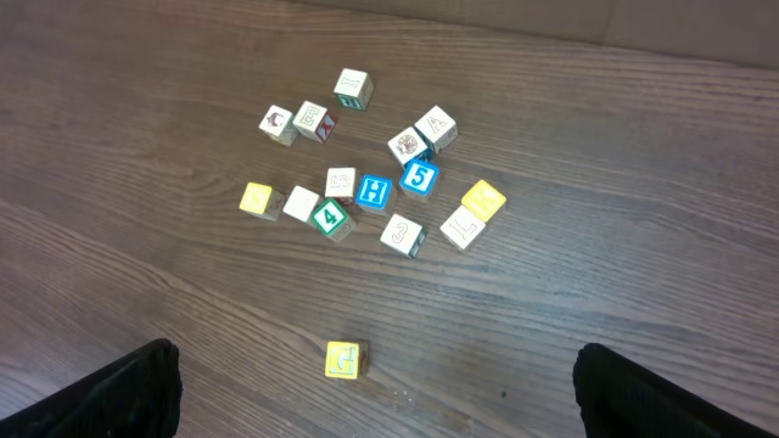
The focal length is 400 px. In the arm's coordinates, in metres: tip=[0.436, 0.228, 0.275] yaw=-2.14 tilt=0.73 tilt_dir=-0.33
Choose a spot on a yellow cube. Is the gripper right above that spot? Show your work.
Yellow cube: pixel (482, 200)
Spot straight below the gripper: (452, 338)
Error right in the image: about 0.033 m
Error up in the image: about 0.121 m
Image right, in the arm's axes = (cos(yaw), sin(yaw)) = (cos(-2.14), sin(-2.14)) = (-0.539, -0.842)
Image up, in the arm's axes = (-sin(yaw), cos(yaw)) = (0.842, -0.539)
Move = error right * image right + error up * image up = 0.033 * (-0.539, -0.842) + 0.121 * (0.842, -0.539) = (0.084, -0.093) m
Target = tip + move = (0.436, 0.228) + (0.084, -0.093) = (0.520, 0.135) m
Length of the move = sqrt(0.084^2 + (-0.093)^2) = 0.125 m
Lined up (within 0.02 m)? 0.125 >= 0.02, so no
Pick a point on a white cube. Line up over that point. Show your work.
White cube: pixel (436, 127)
Spot straight below the gripper: (452, 338)
Error right in the image: about -0.005 m
Error up in the image: about 0.200 m
Image right, in the arm's axes = (cos(yaw), sin(yaw)) = (cos(-2.14), sin(-2.14)) = (-0.539, -0.842)
Image up, in the arm's axes = (-sin(yaw), cos(yaw)) = (0.842, -0.539)
Move = error right * image right + error up * image up = -0.005 * (-0.539, -0.842) + 0.200 * (0.842, -0.539) = (0.171, -0.104) m
Target = tip + move = (0.436, 0.228) + (0.171, -0.104) = (0.607, 0.124) m
Length of the move = sqrt(0.171^2 + (-0.104)^2) = 0.200 m
Lined up already (within 0.02 m)? 0.200 >= 0.02, so no
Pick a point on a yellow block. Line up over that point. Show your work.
Yellow block: pixel (258, 192)
Spot straight below the gripper: (452, 338)
Error right in the image: about -0.194 m
Error up in the image: about 0.145 m
Image right, in the arm's axes = (cos(yaw), sin(yaw)) = (cos(-2.14), sin(-2.14)) = (-0.539, -0.842)
Image up, in the arm's axes = (-sin(yaw), cos(yaw)) = (0.842, -0.539)
Move = error right * image right + error up * image up = -0.194 * (-0.539, -0.842) + 0.145 * (0.842, -0.539) = (0.227, 0.085) m
Target = tip + move = (0.436, 0.228) + (0.227, 0.085) = (0.663, 0.313) m
Length of the move = sqrt(0.227^2 + 0.085^2) = 0.242 m
Lined up already (within 0.02 m)? 0.242 >= 0.02, so no
